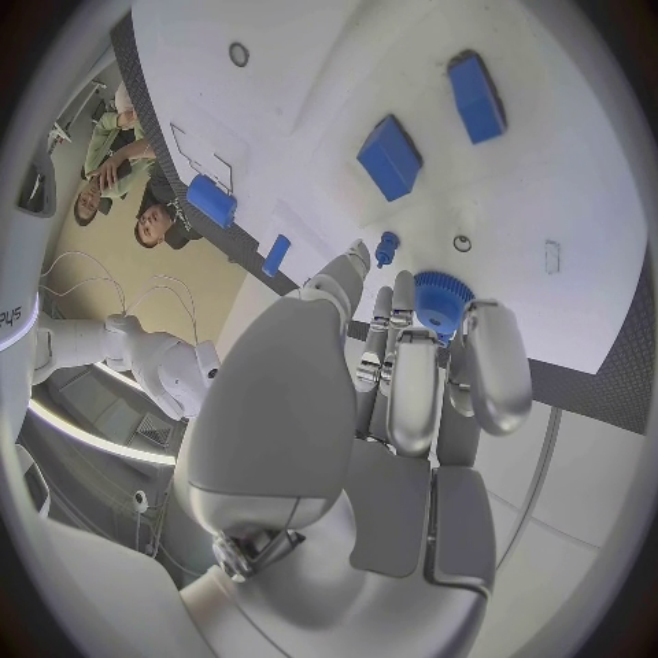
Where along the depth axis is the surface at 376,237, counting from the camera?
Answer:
It's 0.133m away.
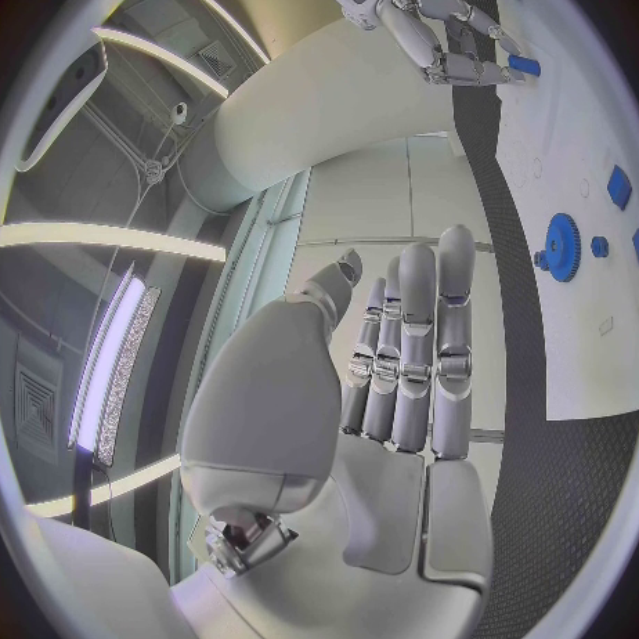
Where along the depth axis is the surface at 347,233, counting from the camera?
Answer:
It's 1.370m away.
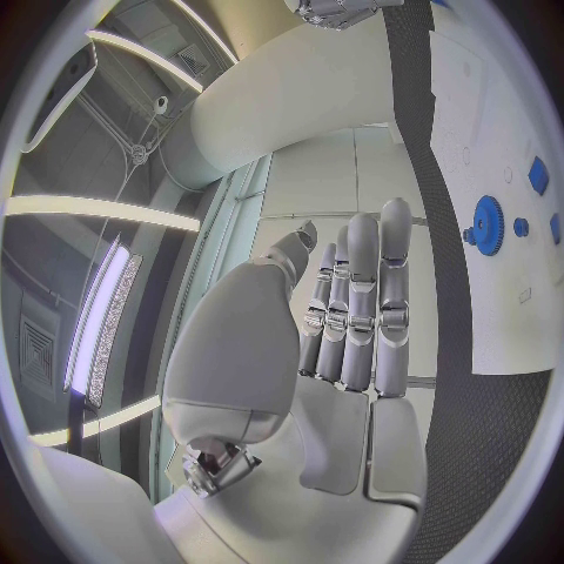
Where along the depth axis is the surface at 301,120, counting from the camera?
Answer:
It's 0.939m away.
